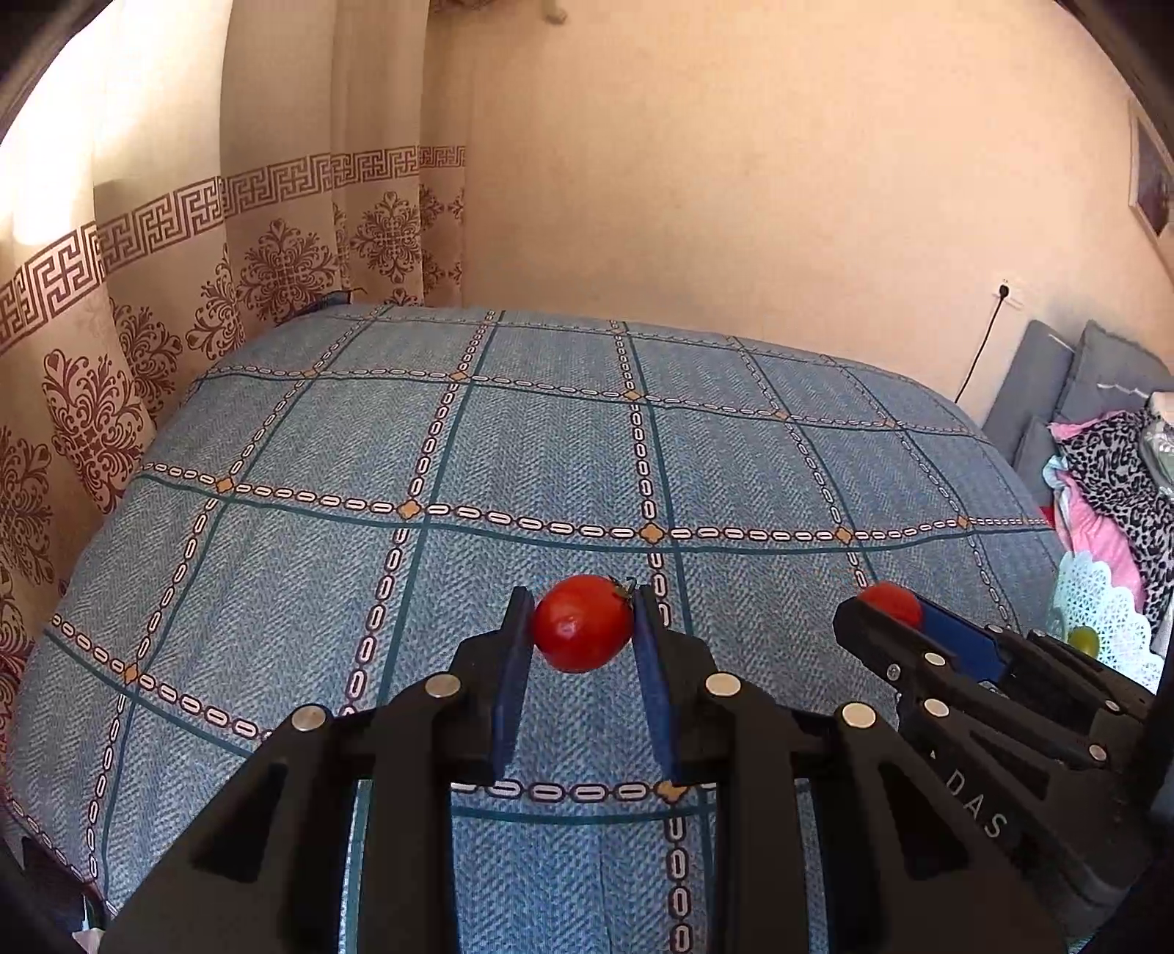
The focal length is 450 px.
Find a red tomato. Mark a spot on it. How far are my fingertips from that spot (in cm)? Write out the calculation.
Where the fingertips would meet: pixel (581, 602), depth ~ 13.1 cm
Red tomato: pixel (585, 617), depth ~ 10.8 cm
Forward = object depth - fingertip depth = 10.8 - 13.1 = -2.3 cm
Right of the fingertips ~ 0.1 cm
Down from the fingertips ~ -0.2 cm
Distance = sqrt(forward**2 + right**2 + down**2) = sqrt((-2.3)**2 + 0.1**2 + (-0.2)**2) = 2.3 cm
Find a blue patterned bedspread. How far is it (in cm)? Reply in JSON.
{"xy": [344, 505], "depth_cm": 21.7}
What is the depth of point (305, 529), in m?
0.201
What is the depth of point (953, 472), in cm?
29.8
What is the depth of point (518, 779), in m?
0.136
